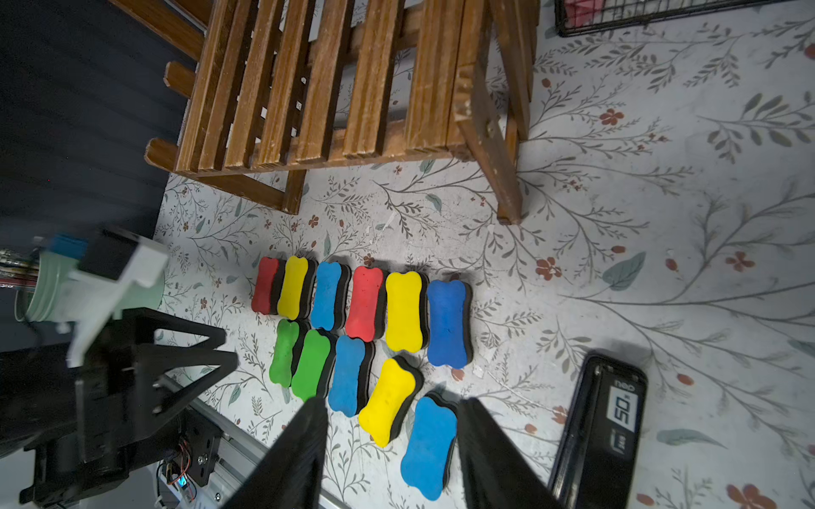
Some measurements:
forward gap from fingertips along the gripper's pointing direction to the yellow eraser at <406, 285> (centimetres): 17
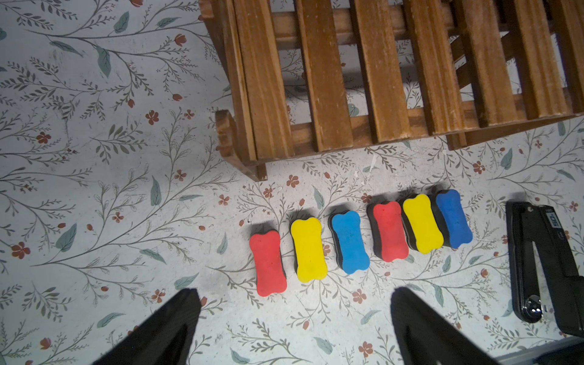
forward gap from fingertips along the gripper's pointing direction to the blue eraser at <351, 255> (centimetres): 13
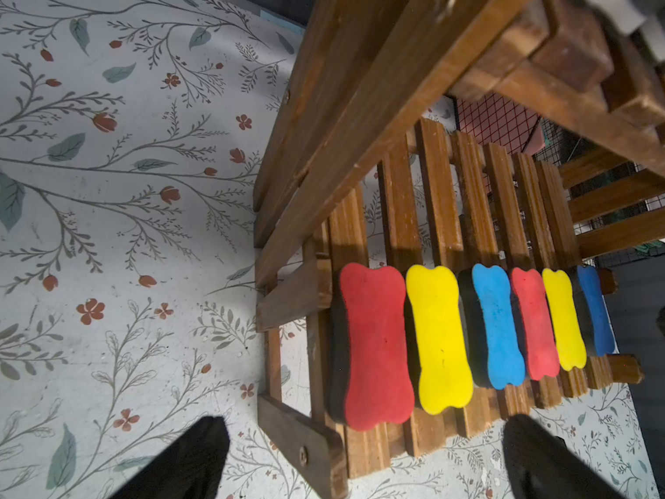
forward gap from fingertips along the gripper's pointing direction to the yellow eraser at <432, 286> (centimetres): 8
